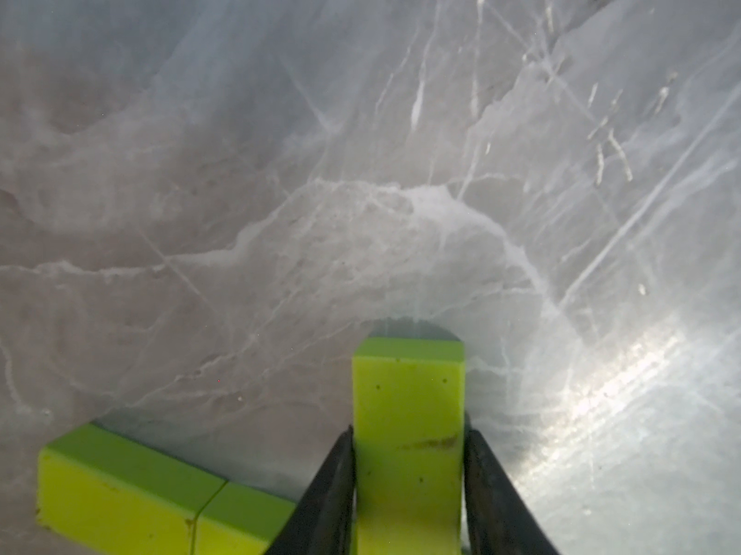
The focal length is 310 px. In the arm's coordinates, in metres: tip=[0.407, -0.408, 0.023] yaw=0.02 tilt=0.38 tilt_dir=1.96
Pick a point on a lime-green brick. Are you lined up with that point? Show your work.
Lime-green brick: pixel (407, 384)
Spot straight below the gripper: (411, 448)
Error right in the image ≈ 0.000 m
Error up in the image ≈ 0.025 m
Image right, in the arm's axes = (cos(yaw), sin(yaw)) = (cos(0.02), sin(0.02)) = (1.000, 0.020)
Image up, in the arm's axes = (-sin(yaw), cos(yaw)) = (-0.020, 1.000)
Move = error right × image right + error up × image up = 0.000 × (1.000, 0.020) + 0.025 × (-0.020, 1.000) = (-0.001, 0.025) m
Target = tip + move = (0.407, -0.408) + (-0.001, 0.025) = (0.406, -0.383) m
Length of the move = √((-0.001)² + 0.025²) = 0.025 m
Lined up (within 0.02 m)? 0.025 ≥ 0.02, so no
